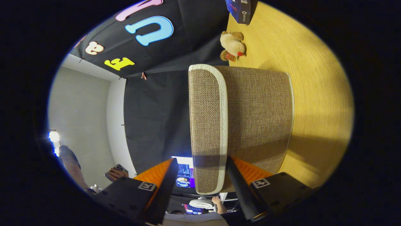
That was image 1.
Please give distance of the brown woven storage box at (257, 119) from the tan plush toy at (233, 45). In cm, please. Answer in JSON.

{"result_cm": 31.3}

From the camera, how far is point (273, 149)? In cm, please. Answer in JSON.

{"result_cm": 12.5}

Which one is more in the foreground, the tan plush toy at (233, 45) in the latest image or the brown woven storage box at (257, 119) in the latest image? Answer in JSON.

{"result": "brown woven storage box"}

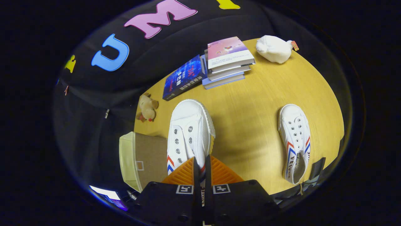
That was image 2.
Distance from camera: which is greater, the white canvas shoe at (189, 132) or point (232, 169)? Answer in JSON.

{"result": "point (232, 169)"}

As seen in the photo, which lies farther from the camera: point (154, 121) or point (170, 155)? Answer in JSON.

{"result": "point (154, 121)"}

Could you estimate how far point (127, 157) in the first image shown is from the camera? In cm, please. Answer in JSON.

{"result_cm": 121.7}

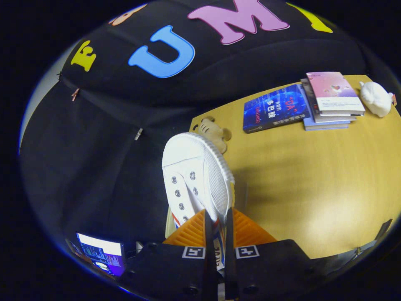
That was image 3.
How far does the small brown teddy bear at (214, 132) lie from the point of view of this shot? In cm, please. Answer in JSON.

{"result_cm": 59.4}

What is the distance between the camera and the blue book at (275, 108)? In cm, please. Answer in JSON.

{"result_cm": 42.9}

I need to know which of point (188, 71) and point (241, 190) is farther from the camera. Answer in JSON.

{"result": "point (188, 71)"}

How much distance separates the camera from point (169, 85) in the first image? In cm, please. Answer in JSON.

{"result_cm": 107.8}

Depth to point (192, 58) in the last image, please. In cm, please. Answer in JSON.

{"result_cm": 52.9}

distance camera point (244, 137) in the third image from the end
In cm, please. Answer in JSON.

{"result_cm": 13.0}

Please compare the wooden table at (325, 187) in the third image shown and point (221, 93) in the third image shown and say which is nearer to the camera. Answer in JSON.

{"result": "wooden table at (325, 187) in the third image shown"}

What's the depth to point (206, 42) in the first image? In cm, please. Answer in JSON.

{"result_cm": 67.7}

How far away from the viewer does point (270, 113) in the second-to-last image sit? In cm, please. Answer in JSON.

{"result_cm": 25.7}

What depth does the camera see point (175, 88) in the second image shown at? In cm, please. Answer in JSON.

{"result_cm": 44.2}

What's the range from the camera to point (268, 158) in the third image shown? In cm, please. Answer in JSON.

{"result_cm": 42.6}

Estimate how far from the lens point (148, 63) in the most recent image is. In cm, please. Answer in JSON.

{"result_cm": 56.7}

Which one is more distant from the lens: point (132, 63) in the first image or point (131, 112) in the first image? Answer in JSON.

{"result": "point (131, 112) in the first image"}

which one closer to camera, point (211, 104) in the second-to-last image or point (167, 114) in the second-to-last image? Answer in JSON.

{"result": "point (211, 104) in the second-to-last image"}

